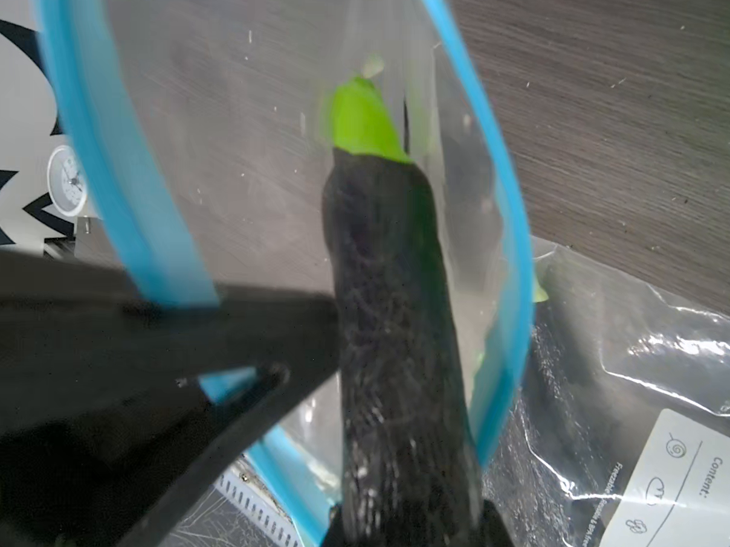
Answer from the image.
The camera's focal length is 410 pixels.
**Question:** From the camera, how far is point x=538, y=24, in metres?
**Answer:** 0.270 m

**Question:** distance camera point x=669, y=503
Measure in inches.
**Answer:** 7.3 in

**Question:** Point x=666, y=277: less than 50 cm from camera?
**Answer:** Yes

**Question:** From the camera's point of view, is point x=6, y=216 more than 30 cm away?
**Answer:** Yes

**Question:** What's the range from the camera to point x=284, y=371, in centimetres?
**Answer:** 8.7 cm

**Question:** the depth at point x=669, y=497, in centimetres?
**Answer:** 18.5 cm

